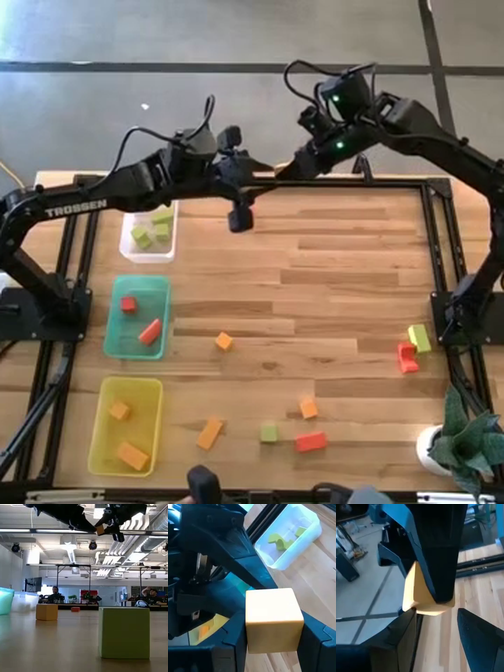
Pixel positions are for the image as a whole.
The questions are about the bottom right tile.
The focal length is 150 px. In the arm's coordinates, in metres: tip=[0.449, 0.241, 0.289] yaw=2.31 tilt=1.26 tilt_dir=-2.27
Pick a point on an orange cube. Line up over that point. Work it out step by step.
Orange cube: at (420, 595)
Where the gripper would land: (439, 615)
Error right in the picture: about -0.004 m
Error up in the picture: about 0.000 m
Picture right, in the arm's axes = (cos(yaw), sin(yaw)) = (cos(2.31), sin(2.31)) = (-0.674, 0.739)
Picture up, in the arm's axes = (-sin(yaw), cos(yaw)) = (-0.739, -0.674)
Move = error right * picture right + error up * picture up = -0.004 * (-0.674, 0.739) + 0.000 * (-0.739, -0.674) = (0.003, -0.003) m
New position = tip + move = (0.449, 0.241) + (0.003, -0.003) = (0.452, 0.238) m
Distance to move = sqrt(0.003^2 + (-0.003)^2) = 0.004 m
Lined up to begin with (within 0.02 m)? 0.004 < 0.02, so yes
